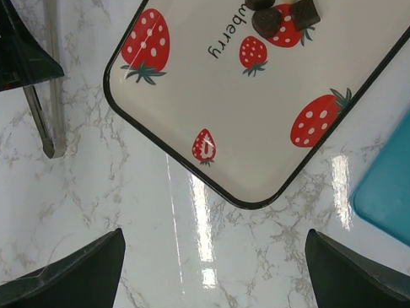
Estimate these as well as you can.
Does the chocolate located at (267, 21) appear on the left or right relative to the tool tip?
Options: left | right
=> right
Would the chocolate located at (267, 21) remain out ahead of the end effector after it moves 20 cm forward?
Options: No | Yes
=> Yes
